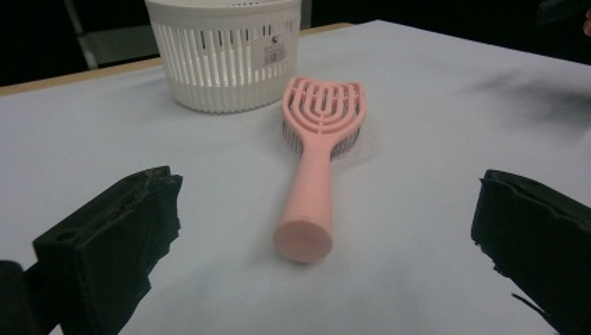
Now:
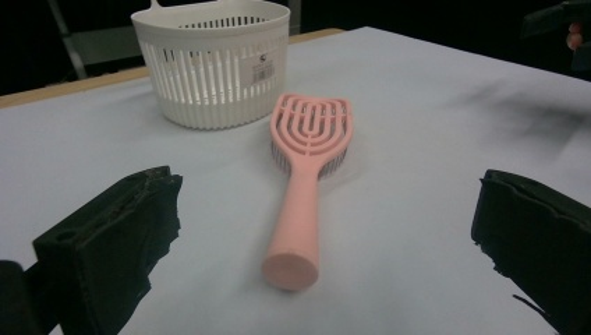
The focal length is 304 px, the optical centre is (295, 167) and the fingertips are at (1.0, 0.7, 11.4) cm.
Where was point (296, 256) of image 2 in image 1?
[309, 223]
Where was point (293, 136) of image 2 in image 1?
[305, 115]
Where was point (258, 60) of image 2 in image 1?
[270, 42]
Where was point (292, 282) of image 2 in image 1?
[305, 253]
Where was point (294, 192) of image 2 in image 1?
[306, 167]
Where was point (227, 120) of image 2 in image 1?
[239, 104]
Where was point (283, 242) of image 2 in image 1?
[296, 210]
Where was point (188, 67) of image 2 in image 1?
[201, 48]
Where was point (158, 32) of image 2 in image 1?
[171, 12]
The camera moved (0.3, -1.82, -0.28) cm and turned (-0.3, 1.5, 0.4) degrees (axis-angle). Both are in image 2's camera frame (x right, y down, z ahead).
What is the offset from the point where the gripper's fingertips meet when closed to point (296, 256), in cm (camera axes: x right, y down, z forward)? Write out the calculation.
Same point in image 1: (309, 223)
Lens distortion: small
With the camera's turn undone = (309, 223) rotated by (0.3, -1.5, -0.4) degrees = (301, 221)
Shift in y = 221 - 256 = -35 px
Pixels from centre = 221 - 167 = 54 px
Depth = (focal length * move down - pixels from centre * move ahead) / shift = (304 * (-1.82) - 54 * (-0.28)) / (-35) = (-553.28 - (-15.12)) / (-35) = -538.16 / (-35) = 15.4 cm
Right of the camera = (x - centre x) * depth / focal length = (296 - 295) * 15.4 / 304 = 0.1 cm
Down from the camera = (y - centre y) * depth / focal length = (256 - 167) * 15.4 / 304 = 4.5 cm
Offset = (right, down, depth) - fingertips = (0.1, 4.5, 15.4) - (1.0, 0.7, 11.4) = (-0.9, 3.8, 4.0) cm
Between the fingers? no
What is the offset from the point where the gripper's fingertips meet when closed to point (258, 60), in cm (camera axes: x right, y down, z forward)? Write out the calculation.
Same point in image 1: (270, 42)
Lens distortion: small
With the camera's turn undone = (270, 42) rotated by (0.3, -1.5, -0.4) degrees = (261, 40)
Shift in y = 40 - 60 = -20 px
Pixels from centre = 40 - 167 = -127 px
Depth = (focal length * move down - pixels from centre * move ahead) / shift = (304 * (-1.82) - (-127) * (-0.28)) / (-20) = (-553.28 - 35.56) / (-20) = -588.84 / (-20) = 29.4 cm
Right of the camera = (x - centre x) * depth / focal length = (258 - 295) * 29.4 / 304 = -3.6 cm
Down from the camera = (y - centre y) * depth / focal length = (60 - 167) * 29.4 / 304 = -10.3 cm
Offset = (right, down, depth) - fingertips = (-3.6, -10.3, 29.4) - (1.0, 0.7, 11.4) = (-4.6, -11.0, 18.0) cm
Between the fingers? no
